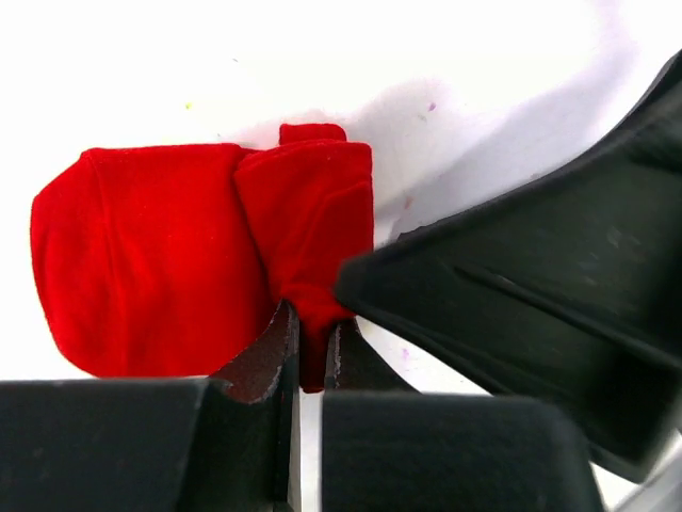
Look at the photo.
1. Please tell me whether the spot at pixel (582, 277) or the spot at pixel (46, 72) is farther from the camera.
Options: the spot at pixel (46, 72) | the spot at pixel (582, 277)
the spot at pixel (46, 72)
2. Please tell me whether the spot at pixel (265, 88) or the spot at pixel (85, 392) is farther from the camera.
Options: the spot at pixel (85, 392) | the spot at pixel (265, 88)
the spot at pixel (265, 88)
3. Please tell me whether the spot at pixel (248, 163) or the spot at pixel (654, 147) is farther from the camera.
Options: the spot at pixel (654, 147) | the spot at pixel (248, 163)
the spot at pixel (248, 163)
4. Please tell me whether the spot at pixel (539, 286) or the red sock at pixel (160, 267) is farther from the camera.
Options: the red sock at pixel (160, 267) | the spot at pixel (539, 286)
the red sock at pixel (160, 267)
